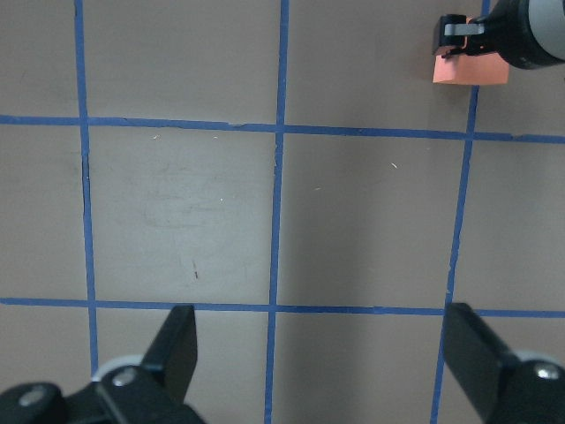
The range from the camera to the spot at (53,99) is 498mm.
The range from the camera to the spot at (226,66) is 500mm.
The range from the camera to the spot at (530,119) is 525mm.
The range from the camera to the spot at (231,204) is 526mm.
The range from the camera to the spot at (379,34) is 504mm.
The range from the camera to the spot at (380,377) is 567mm.
